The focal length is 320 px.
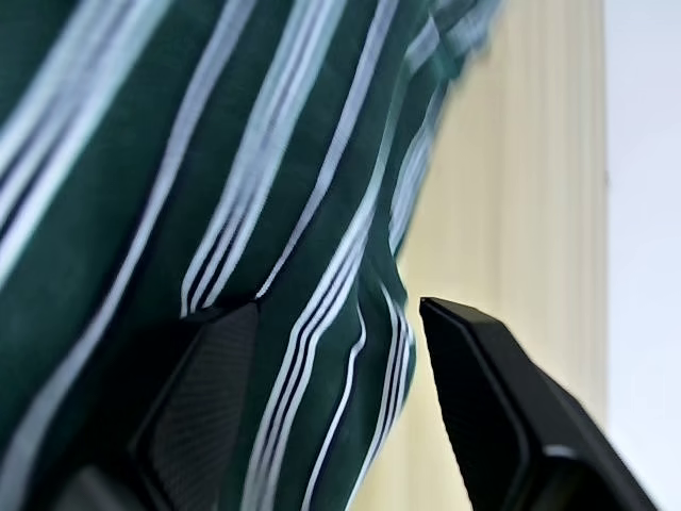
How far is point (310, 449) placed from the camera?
0.116m

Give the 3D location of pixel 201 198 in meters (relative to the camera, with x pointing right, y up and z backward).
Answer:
(-0.036, 0.019, -0.083)

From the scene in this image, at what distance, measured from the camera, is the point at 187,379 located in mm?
60

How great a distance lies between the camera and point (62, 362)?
66 mm

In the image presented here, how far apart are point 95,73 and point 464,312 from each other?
9.8 centimetres

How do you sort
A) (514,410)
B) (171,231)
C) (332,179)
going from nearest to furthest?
(514,410) < (171,231) < (332,179)

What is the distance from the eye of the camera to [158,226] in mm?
76

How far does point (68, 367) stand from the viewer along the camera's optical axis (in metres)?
0.067

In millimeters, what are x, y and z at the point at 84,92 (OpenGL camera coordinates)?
(-54, 38, -67)

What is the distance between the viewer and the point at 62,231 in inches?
2.50

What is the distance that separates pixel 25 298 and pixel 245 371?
0.051 meters

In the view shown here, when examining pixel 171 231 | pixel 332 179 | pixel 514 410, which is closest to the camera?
pixel 514 410

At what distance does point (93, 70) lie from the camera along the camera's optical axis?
68 millimetres

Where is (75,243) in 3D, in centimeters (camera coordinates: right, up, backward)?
(-5.3, 0.6, -6.5)

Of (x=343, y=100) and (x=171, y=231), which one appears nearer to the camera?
(x=171, y=231)

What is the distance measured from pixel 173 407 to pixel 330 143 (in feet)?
0.292

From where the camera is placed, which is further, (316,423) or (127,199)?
(316,423)

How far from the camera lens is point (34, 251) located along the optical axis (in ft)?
0.198

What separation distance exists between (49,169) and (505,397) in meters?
0.095

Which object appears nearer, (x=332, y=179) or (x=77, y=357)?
(x=77, y=357)

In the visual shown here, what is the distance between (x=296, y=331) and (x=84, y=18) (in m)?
0.093

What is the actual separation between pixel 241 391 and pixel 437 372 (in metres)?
0.054

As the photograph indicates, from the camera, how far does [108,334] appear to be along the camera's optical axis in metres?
0.072
